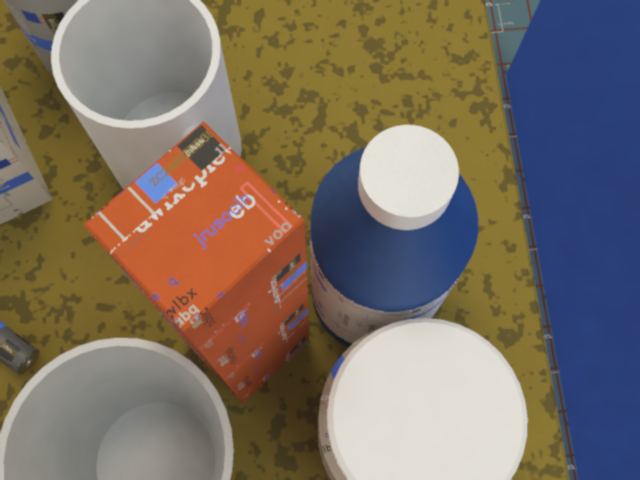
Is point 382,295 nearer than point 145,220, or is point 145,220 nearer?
point 145,220

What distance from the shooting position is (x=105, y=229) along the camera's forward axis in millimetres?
223

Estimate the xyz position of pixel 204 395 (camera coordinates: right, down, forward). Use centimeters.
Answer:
(-4.5, 6.0, 32.4)

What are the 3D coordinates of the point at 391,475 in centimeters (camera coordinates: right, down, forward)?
(2.5, 8.1, 28.9)

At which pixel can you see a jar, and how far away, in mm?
[422,407], 295 mm

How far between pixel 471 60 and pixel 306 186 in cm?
11.3

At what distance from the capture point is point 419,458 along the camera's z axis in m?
0.29

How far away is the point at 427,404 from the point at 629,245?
650 millimetres

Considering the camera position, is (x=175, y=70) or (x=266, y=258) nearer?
(x=266, y=258)

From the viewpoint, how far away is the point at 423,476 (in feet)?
0.95

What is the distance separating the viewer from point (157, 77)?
41.9 centimetres

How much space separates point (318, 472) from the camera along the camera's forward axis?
38.6 centimetres

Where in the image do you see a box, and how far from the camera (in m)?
(214, 258), 0.220 m

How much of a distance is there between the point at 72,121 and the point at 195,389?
0.18 m

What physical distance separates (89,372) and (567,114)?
828 mm

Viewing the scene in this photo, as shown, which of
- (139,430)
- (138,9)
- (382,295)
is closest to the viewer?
(382,295)

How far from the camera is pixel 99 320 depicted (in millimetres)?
406

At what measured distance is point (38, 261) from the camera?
16.30 inches

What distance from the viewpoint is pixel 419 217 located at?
252mm
